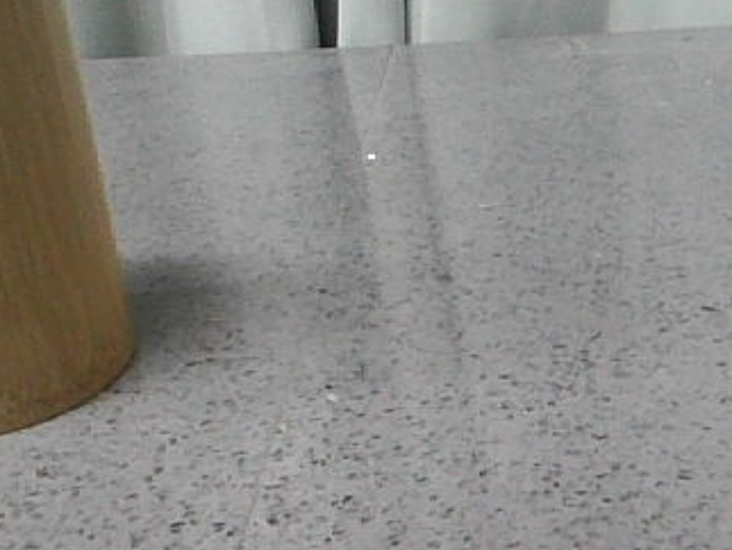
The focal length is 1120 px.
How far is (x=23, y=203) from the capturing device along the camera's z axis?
28.2 cm

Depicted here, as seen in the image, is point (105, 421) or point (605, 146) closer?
point (105, 421)

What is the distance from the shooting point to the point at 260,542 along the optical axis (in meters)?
0.249

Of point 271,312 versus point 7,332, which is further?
point 271,312

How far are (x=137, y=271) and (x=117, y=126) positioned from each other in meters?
0.184

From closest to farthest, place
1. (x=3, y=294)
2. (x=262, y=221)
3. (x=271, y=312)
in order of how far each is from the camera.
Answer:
1. (x=3, y=294)
2. (x=271, y=312)
3. (x=262, y=221)

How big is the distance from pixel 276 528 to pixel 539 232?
0.180 metres

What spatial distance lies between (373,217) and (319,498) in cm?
17.9

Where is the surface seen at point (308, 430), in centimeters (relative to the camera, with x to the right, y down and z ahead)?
(-1.5, 4.0, 28.9)

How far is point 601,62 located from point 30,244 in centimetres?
38.3

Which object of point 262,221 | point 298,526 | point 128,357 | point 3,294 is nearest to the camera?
point 298,526

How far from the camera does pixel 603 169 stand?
1.472ft

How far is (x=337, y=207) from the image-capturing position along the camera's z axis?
434mm

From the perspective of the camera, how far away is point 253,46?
676 mm

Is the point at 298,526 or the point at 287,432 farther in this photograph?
the point at 287,432

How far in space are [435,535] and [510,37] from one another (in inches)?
18.63

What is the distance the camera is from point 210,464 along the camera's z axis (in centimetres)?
27.8

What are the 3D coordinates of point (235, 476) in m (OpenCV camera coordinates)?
(-0.032, 0.049, 0.273)

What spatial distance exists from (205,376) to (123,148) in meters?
0.233

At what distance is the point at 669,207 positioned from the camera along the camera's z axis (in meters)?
0.405

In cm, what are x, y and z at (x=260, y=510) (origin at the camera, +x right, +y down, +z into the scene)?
(-2.5, 5.5, 26.0)

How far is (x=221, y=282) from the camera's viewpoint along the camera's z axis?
0.378m

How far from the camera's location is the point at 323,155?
19.42 inches
